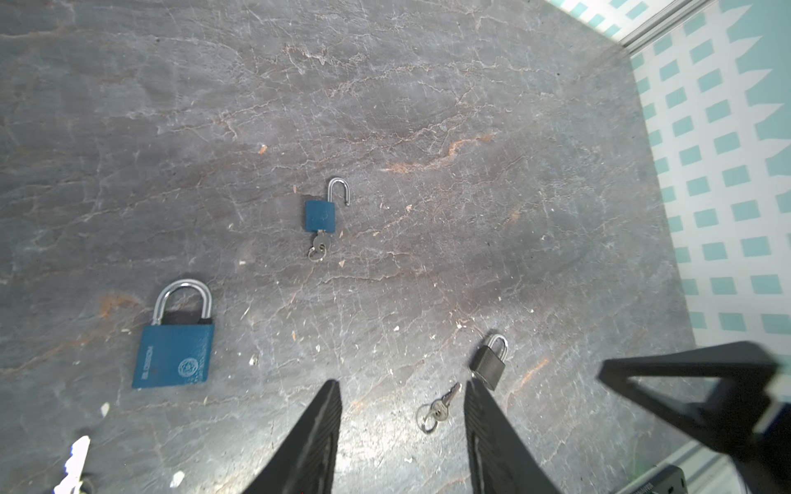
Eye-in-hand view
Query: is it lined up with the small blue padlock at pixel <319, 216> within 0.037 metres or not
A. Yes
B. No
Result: B
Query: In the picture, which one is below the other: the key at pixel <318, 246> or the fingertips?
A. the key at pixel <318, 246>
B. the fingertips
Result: B
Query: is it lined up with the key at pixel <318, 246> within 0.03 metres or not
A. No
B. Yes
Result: A
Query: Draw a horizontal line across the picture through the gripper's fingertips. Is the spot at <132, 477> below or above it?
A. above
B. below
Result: B
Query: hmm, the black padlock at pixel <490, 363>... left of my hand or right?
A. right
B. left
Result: A
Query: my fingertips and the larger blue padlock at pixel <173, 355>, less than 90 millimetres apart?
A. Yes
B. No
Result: B
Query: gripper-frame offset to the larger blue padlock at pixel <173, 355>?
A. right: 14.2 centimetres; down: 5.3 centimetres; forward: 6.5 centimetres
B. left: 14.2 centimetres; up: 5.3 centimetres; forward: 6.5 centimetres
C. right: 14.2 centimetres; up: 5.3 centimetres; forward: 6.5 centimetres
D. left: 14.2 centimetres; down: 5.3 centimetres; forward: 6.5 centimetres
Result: D
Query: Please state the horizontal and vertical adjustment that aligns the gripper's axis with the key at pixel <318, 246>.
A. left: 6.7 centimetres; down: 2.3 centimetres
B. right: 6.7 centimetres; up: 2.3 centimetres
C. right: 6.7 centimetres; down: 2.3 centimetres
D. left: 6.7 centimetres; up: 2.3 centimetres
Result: A
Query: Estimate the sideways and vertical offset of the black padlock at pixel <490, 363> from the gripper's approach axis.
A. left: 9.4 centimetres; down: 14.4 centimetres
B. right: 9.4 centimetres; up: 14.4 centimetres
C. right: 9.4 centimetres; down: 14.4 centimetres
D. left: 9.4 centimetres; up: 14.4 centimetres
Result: C
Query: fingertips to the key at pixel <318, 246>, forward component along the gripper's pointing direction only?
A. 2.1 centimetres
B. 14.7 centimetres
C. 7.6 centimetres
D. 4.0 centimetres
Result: B
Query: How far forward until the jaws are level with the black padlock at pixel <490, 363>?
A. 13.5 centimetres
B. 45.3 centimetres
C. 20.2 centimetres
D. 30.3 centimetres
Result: A
